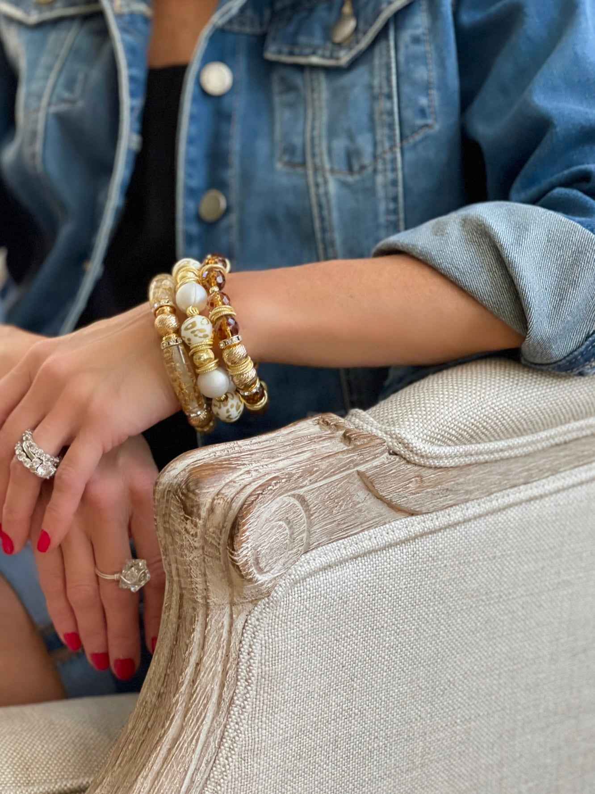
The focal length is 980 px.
**Question:** How far back from the lens is the cluster diamond ring at (x=129, y=575)?
**Answer:** 43 centimetres

